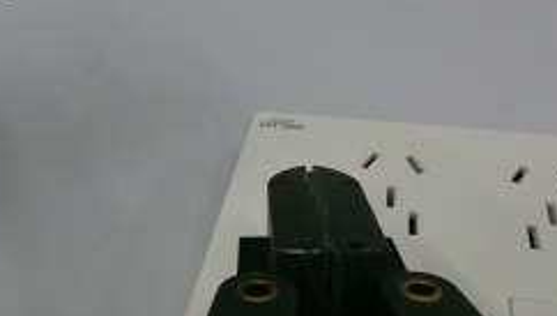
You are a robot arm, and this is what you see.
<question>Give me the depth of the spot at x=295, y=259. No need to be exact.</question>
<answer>0.08 metres</answer>
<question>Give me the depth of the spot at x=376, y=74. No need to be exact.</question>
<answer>0.23 metres</answer>
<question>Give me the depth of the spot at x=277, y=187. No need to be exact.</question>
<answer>0.10 metres</answer>
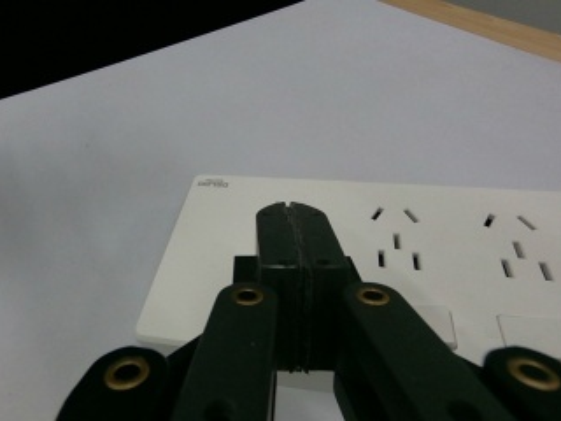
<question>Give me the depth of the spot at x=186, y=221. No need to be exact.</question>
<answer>0.16 metres</answer>
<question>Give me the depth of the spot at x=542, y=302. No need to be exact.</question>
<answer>0.13 metres</answer>
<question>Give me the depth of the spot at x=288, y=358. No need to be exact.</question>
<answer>0.08 metres</answer>
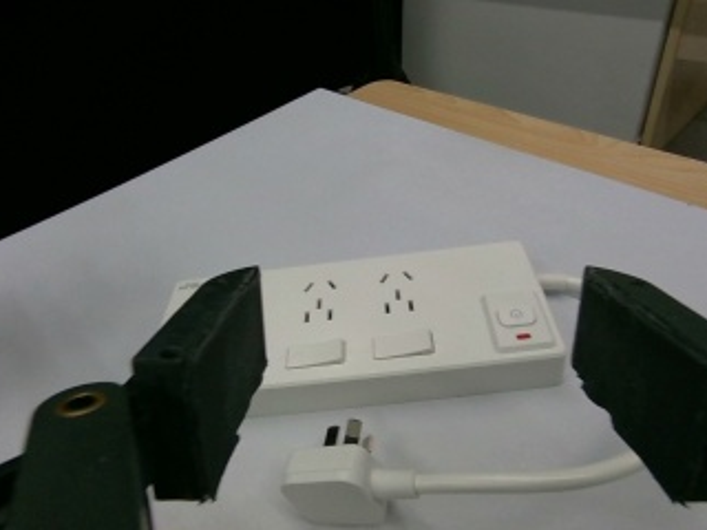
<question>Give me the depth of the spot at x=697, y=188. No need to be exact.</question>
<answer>0.36 metres</answer>
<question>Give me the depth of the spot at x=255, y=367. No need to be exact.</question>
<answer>0.09 metres</answer>
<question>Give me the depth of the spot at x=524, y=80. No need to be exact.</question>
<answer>1.48 metres</answer>
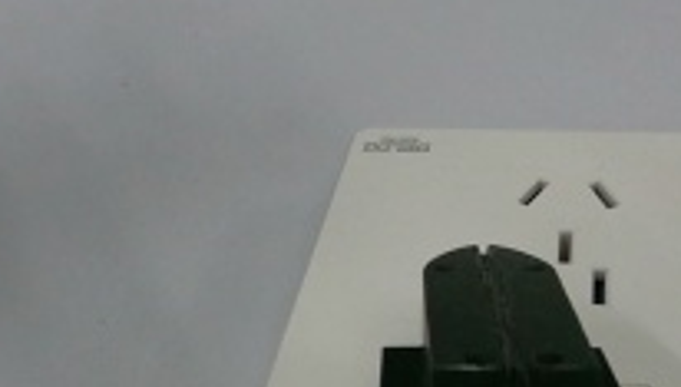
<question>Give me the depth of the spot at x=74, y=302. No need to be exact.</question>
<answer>0.18 metres</answer>
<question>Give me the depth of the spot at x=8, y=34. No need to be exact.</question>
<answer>0.29 metres</answer>
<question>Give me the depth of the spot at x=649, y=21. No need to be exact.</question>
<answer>0.22 metres</answer>
